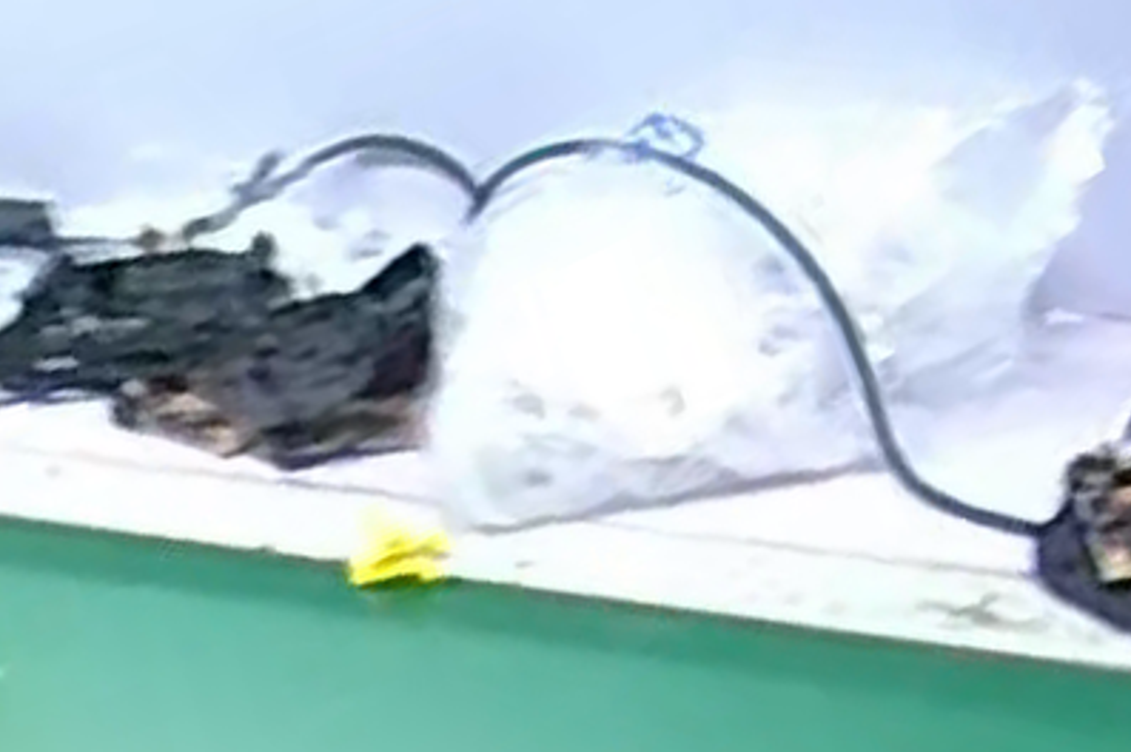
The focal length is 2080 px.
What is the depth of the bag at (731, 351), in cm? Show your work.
Opposite edges: (440, 326), (1082, 217)
Actual span ≈ 28.2 cm
Span in pixels = √((1082 - 440)² + (326 - 217)²) = 651 px
Depth = focal length · actual span / span in pixels = 2080 · 28.2 / 651 = 90.1 cm
